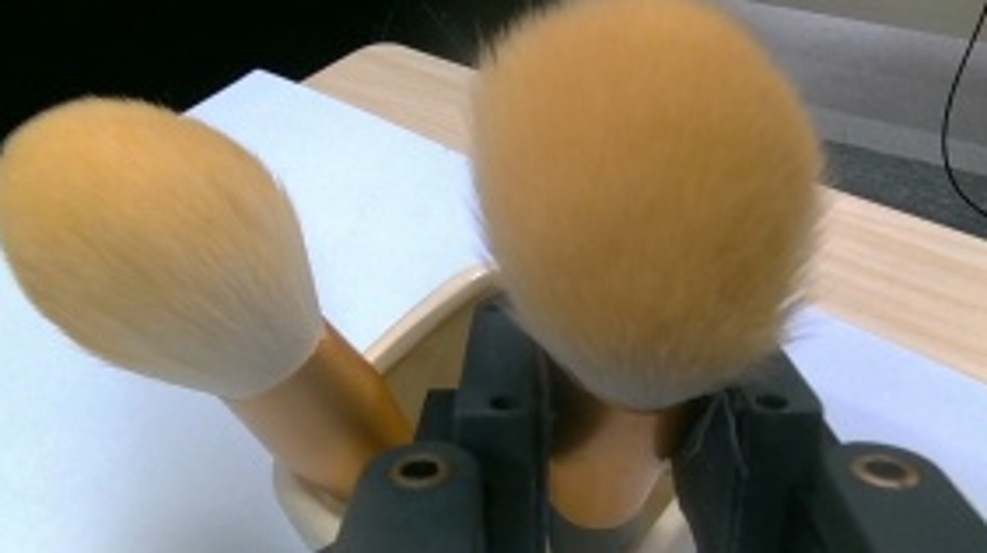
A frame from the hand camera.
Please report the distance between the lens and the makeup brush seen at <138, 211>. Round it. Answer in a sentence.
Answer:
It's about 0.11 m away.
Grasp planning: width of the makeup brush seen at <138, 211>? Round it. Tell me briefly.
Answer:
Just about 0.04 m.
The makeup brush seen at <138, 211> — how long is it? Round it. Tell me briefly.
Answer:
Approximately 0.07 m.
